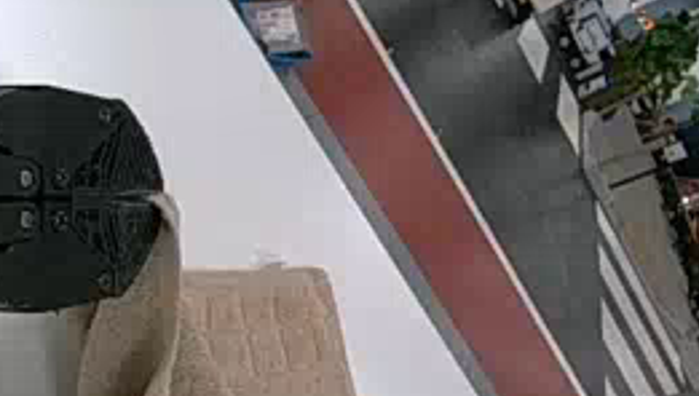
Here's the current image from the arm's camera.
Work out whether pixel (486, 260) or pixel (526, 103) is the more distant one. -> pixel (526, 103)
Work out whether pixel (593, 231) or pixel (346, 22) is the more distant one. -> pixel (593, 231)
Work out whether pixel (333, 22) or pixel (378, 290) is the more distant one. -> pixel (333, 22)
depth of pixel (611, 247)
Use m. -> 5.90
